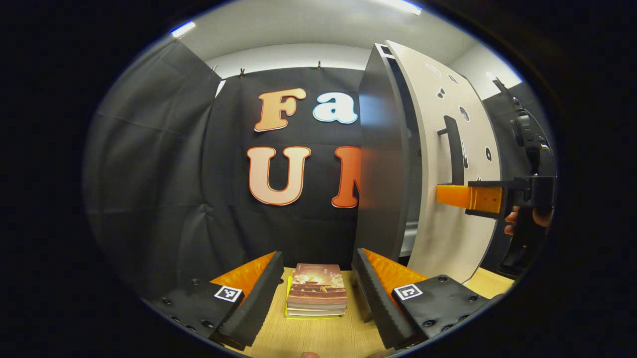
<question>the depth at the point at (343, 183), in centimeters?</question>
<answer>68.8 cm.</answer>
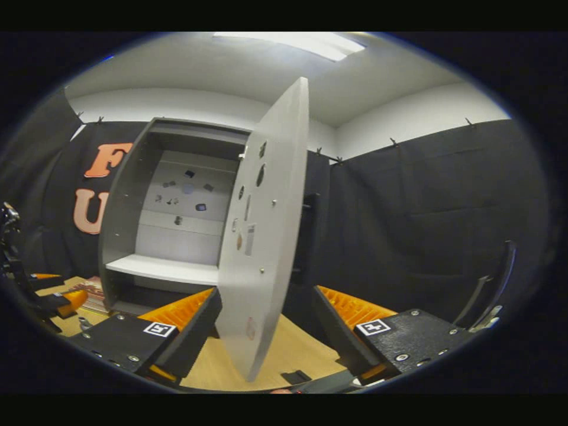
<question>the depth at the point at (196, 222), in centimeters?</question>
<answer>75.6 cm.</answer>
